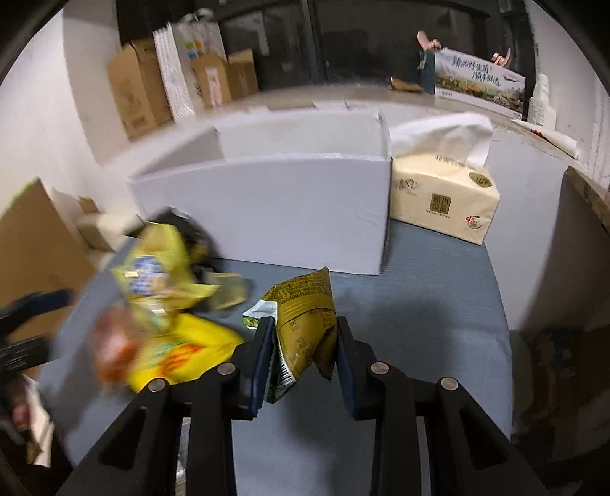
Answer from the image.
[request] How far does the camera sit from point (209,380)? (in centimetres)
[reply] 6.9 cm.
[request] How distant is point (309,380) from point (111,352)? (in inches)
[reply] It comes to 6.9 in.
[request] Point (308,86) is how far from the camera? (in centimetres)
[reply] Point (308,86) sits about 72.4 cm away.
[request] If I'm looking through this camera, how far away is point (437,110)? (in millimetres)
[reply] Depth: 266 mm.
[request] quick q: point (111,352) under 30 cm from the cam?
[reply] Yes.
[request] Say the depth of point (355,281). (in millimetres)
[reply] Roughly 220 mm.
